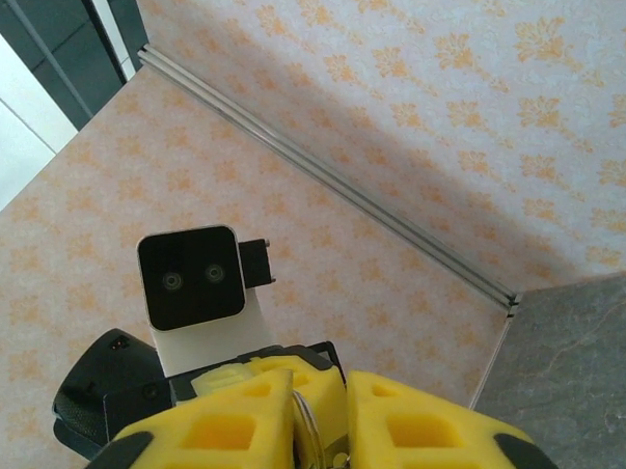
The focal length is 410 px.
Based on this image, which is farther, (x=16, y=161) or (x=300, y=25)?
(x=16, y=161)

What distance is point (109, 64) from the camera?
2.674 metres

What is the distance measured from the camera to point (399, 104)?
0.589 meters

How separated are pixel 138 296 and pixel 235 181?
0.290 meters

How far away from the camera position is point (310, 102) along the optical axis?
70.8 cm

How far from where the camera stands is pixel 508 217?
663mm

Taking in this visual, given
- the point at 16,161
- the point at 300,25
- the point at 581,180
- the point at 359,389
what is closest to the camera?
the point at 359,389

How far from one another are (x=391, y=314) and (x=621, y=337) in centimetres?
39.8

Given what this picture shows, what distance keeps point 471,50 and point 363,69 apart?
162 mm

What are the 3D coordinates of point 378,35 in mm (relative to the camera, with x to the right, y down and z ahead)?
(82, -250, 508)

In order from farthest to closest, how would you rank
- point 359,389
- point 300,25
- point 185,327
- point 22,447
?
point 22,447
point 300,25
point 185,327
point 359,389

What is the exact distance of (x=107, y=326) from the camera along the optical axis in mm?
735

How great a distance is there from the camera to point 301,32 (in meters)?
0.577

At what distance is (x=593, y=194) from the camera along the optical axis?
0.521 metres

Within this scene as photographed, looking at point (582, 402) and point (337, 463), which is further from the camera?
point (582, 402)

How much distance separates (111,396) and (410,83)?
1.688ft

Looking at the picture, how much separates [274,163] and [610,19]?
2.034 ft

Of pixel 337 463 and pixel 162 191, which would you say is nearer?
pixel 337 463

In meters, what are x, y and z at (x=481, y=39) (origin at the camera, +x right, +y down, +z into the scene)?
(0.183, -0.212, 0.435)

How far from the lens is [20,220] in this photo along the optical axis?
751mm

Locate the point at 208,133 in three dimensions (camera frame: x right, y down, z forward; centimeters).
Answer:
(-21.9, -21.2, 85.4)

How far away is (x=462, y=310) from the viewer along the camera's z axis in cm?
86.7

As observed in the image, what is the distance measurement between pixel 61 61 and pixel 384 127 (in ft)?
9.008
